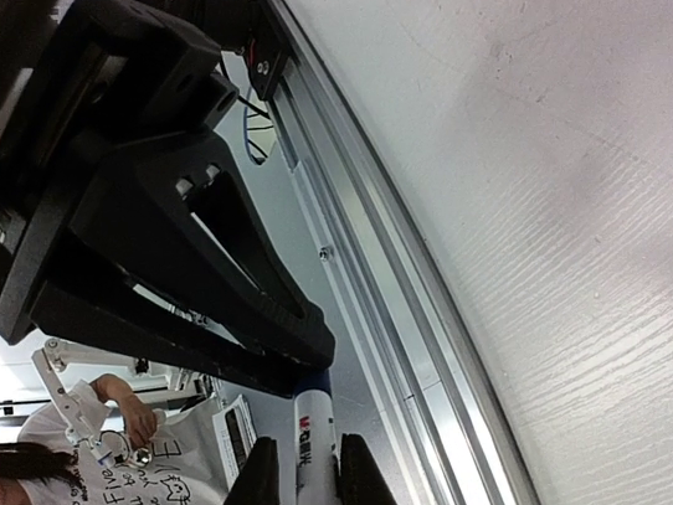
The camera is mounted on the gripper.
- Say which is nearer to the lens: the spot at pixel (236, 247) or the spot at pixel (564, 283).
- The spot at pixel (236, 247)
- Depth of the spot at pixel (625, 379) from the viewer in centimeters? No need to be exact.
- 15 centimetres
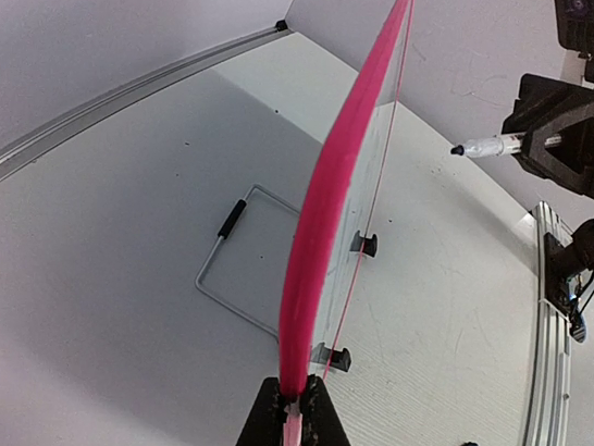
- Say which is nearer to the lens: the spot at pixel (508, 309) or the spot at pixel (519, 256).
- The spot at pixel (508, 309)
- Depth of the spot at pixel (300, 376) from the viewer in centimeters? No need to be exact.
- 8 centimetres
